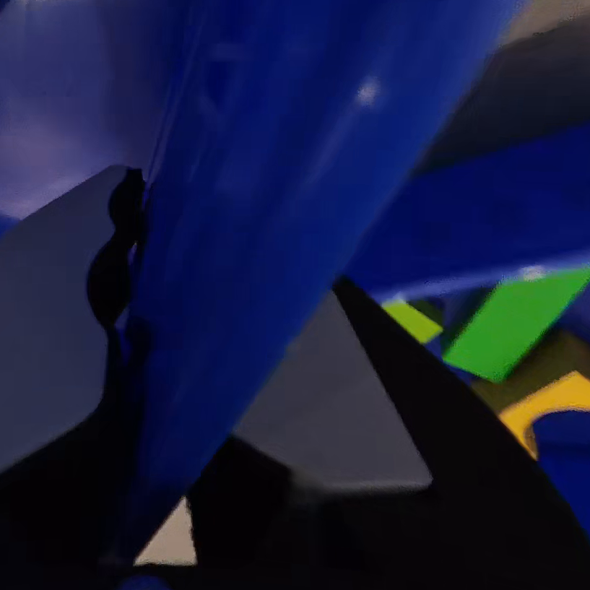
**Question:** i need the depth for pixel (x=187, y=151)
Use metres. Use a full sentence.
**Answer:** Pixel (x=187, y=151) lies at roughly 0.088 metres from the camera.

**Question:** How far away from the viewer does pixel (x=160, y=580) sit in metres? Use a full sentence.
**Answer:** In camera coordinates, pixel (x=160, y=580) has a depth of 0.056 metres.

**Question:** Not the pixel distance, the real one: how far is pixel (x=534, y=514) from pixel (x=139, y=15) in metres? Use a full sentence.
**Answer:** A straight line from pixel (x=534, y=514) to pixel (x=139, y=15) would be 0.113 metres long.

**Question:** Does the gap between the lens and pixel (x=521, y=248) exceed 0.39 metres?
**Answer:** no

